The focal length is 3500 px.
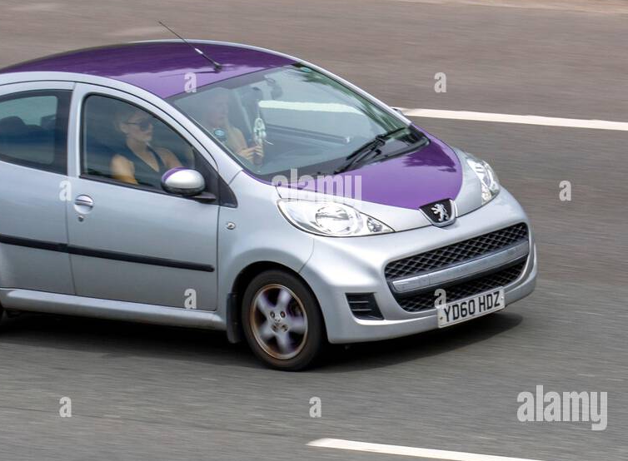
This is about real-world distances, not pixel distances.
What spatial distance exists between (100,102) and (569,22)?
12.1m

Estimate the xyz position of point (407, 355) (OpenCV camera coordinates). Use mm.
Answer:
(492, 658, 18375)

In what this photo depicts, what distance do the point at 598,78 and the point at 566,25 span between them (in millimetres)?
2581

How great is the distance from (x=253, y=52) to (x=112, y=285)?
2108 mm

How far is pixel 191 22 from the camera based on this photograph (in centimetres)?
3111

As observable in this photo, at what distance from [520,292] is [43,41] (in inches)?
479

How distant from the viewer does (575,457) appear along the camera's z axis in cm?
1554

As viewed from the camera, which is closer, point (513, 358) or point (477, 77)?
point (513, 358)

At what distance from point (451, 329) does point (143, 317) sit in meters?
1.75

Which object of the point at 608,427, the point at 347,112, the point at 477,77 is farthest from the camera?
the point at 477,77

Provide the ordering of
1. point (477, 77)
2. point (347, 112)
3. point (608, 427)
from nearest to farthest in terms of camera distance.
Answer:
point (608, 427)
point (347, 112)
point (477, 77)

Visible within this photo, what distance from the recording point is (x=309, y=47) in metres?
29.5

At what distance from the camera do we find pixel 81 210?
18720 millimetres

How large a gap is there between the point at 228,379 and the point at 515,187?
6040 mm

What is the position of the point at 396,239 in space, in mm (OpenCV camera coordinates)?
(415, 44, 17718)

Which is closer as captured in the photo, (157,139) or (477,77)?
(157,139)

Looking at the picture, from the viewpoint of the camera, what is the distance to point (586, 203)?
22.9 metres

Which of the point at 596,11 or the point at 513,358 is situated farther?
the point at 596,11

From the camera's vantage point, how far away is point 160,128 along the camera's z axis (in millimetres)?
18579

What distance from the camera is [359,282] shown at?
687 inches

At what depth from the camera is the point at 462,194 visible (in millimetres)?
18515

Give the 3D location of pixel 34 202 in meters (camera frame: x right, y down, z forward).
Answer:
(-1.52, -0.15, 19.03)

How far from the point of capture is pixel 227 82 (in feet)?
62.7
